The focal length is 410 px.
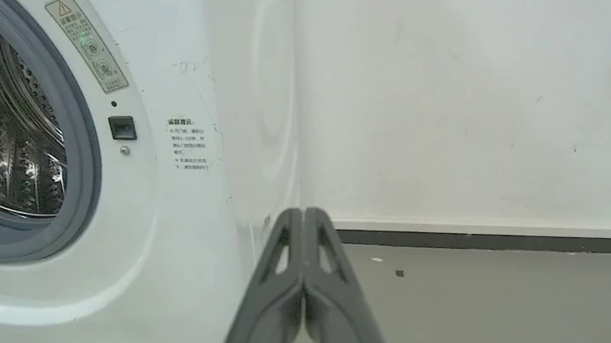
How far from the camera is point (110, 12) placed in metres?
0.308

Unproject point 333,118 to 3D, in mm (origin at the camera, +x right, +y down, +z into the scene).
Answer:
(56, -109, 863)

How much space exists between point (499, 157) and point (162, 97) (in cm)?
74.2

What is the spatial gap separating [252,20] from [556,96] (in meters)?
0.647

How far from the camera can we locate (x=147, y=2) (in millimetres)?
303

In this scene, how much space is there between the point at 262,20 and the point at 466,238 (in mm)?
698

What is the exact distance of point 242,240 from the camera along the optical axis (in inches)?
15.98

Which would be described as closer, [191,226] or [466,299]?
[191,226]

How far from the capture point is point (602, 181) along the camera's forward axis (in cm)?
86.1

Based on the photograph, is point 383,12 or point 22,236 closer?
point 22,236

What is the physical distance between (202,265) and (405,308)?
1.749 ft

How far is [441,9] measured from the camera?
2.486 ft

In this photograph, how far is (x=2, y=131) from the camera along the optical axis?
2.202 feet

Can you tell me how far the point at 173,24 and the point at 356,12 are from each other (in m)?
0.535

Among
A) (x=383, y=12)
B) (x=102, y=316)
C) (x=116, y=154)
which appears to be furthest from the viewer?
(x=383, y=12)

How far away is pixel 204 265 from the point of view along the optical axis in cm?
40.2

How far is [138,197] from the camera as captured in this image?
40.1cm

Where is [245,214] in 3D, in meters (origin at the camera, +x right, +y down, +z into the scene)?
(-0.062, 0.044, 0.420)

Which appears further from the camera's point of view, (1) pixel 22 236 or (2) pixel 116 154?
(1) pixel 22 236

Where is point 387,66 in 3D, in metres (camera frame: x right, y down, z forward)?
(0.156, -0.203, 0.808)

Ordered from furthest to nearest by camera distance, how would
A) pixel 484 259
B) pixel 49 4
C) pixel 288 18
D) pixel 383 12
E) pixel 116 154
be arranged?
pixel 484 259, pixel 383 12, pixel 288 18, pixel 116 154, pixel 49 4

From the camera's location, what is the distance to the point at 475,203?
91.1cm

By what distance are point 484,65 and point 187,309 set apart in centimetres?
68.2
